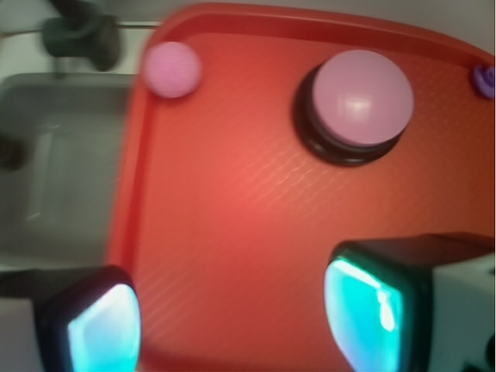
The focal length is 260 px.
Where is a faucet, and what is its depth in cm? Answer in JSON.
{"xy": [85, 32], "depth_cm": 20.2}
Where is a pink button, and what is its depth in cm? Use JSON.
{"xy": [362, 93], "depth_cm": 18.1}
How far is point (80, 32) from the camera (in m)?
0.202
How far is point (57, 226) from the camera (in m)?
0.219
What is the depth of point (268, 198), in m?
0.216
